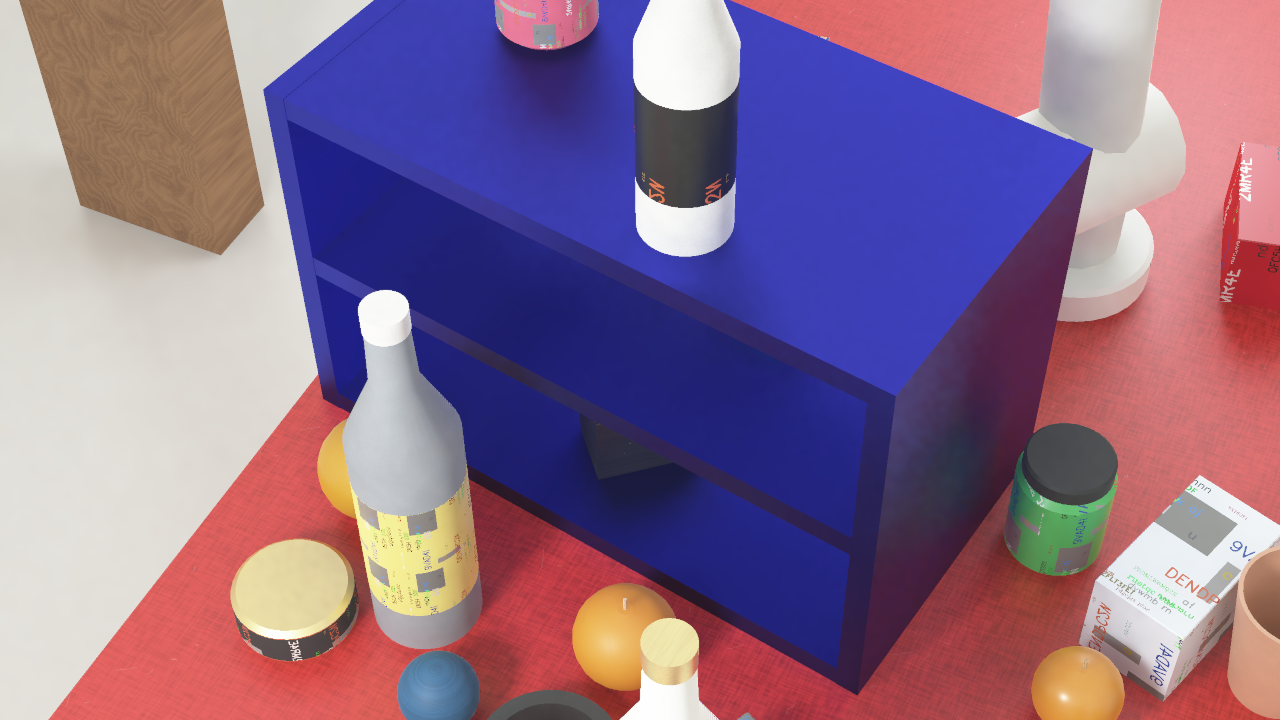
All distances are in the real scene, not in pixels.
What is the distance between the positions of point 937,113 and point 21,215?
167.4 centimetres

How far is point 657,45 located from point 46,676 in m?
1.336

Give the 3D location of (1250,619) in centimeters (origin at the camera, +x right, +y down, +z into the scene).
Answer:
(38.8, 16.5, 127.6)

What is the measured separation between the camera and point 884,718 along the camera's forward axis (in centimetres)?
134.2

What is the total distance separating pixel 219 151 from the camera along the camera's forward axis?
2.485 meters

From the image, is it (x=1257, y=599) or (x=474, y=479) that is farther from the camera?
(x=474, y=479)

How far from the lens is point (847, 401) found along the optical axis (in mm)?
1316

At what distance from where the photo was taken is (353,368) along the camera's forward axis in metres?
1.522

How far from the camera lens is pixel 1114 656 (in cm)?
135.8

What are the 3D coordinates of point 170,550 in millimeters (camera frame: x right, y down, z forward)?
(-529, 215, 2260)

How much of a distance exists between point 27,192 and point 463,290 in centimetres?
145.6

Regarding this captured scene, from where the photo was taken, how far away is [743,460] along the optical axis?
1.284 meters

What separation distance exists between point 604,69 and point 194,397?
1.230 metres

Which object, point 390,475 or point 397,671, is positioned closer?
point 390,475

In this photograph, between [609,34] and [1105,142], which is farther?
[1105,142]

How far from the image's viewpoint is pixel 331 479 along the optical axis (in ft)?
4.646

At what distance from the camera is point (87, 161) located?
2.556m
